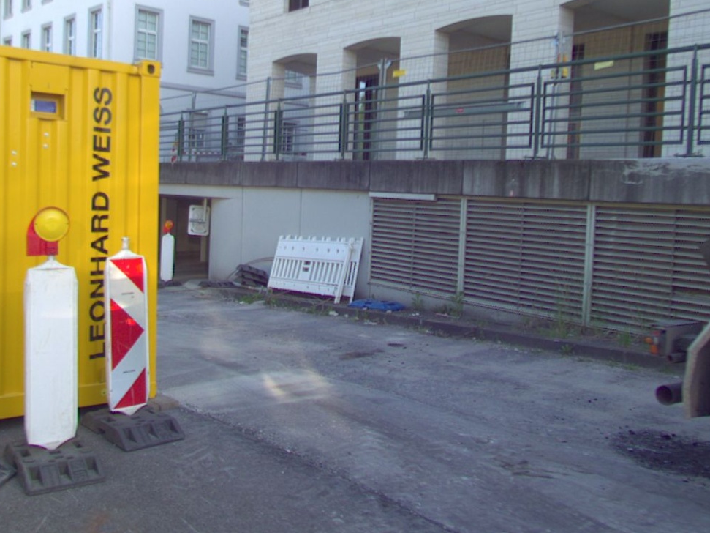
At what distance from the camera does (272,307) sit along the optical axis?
1300 centimetres

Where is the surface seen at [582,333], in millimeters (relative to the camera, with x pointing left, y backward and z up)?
(-2658, -8902, -753)

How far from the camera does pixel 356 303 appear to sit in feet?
38.4

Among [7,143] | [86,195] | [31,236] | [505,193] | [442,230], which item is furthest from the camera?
[442,230]

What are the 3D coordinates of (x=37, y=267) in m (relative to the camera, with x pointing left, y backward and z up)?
(1.85, -4.15, -0.01)

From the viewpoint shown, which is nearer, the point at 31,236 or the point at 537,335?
the point at 31,236

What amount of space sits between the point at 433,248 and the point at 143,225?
641 centimetres

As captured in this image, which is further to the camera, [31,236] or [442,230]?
[442,230]

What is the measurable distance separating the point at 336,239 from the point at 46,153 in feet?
26.4

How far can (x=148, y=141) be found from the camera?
5.44 metres

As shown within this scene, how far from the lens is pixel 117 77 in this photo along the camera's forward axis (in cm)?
528

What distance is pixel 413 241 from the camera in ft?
37.8

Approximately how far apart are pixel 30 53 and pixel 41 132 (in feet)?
1.79

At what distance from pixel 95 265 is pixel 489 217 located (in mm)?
6341

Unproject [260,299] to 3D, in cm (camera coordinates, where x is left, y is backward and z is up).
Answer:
(173, -1339, -58)

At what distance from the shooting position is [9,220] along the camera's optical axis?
4.88 metres

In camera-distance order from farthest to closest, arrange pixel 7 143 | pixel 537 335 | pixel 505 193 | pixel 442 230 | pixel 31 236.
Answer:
pixel 442 230 > pixel 505 193 > pixel 537 335 > pixel 7 143 > pixel 31 236

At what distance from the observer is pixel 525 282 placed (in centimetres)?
988

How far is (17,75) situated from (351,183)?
7830mm

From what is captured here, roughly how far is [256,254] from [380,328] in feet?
16.1

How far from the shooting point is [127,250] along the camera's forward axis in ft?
17.8

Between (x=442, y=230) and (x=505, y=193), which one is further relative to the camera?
(x=442, y=230)

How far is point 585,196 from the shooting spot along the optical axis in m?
9.02
